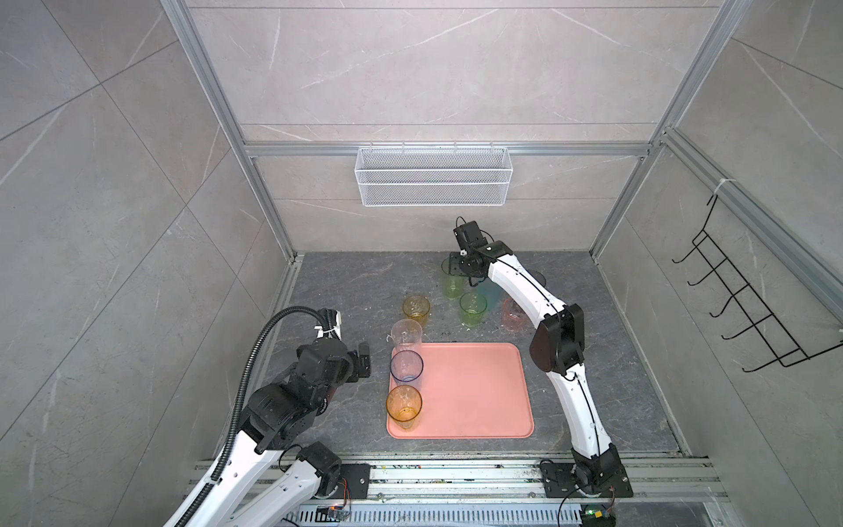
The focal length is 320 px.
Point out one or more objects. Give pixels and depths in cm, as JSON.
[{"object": "short green plastic cup", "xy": [472, 306], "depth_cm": 105.8}, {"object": "white wire mesh basket", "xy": [390, 182], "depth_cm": 96.0}]
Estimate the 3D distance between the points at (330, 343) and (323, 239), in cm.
79.9
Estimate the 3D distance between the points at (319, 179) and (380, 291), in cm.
41.9
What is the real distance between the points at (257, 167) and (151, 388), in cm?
67.1
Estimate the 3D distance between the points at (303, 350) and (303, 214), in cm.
78.6
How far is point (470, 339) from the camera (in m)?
0.999
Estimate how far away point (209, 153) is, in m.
0.828
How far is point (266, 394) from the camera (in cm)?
46.1
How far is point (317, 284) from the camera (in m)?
1.139
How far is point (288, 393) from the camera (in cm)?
47.5
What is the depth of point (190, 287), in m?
0.750
